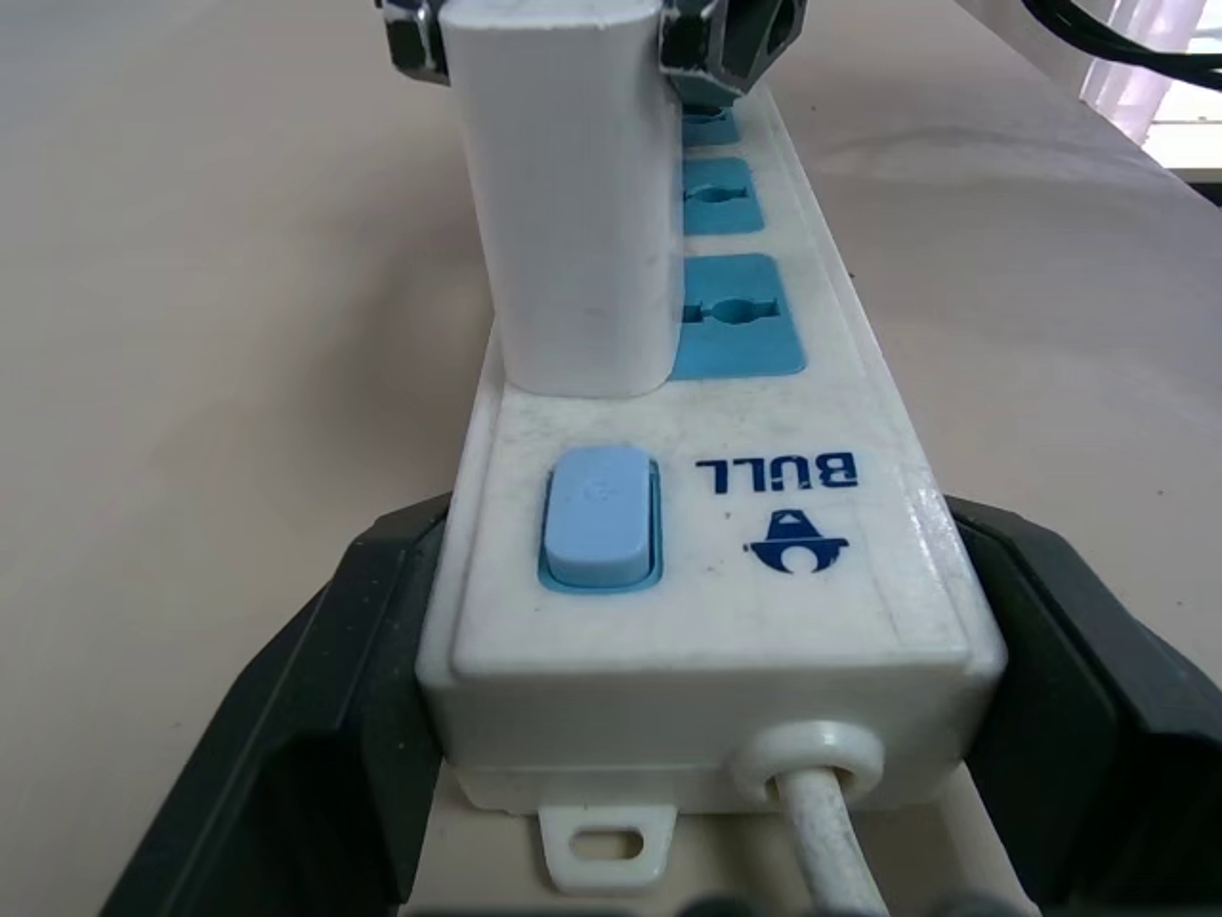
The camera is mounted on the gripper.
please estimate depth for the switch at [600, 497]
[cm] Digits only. 8.0
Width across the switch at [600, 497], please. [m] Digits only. 0.011
